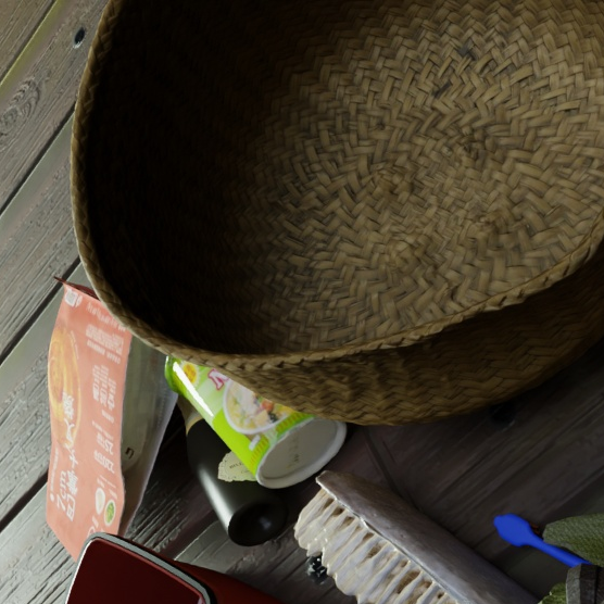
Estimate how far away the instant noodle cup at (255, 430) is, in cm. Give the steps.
Edges: (165, 372), (342, 445)
True size: about 13.2 cm
Apparent size = sqrt((342 - 165)^2 + (445 - 372)^2) = 191 px
Focal length: about 1000 px
Distance = focal length * true size / apparent size = 1000 * 13.2 / 191 = 69.1 cm
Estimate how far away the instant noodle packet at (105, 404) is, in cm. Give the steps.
Edges: (76, 285), (76, 559)
True size: about 22.0 cm
Apparent size = 559 - 285 = 274 px
Distance = focal length * true size / apparent size = 1000 * 22.0 / 274 = 80.3 cm
